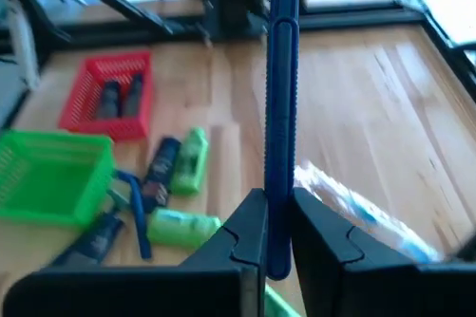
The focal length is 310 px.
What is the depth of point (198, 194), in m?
0.392
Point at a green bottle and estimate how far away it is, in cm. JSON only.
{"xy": [190, 168], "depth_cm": 39.1}
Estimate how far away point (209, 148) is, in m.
0.437
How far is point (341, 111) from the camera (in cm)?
46.9
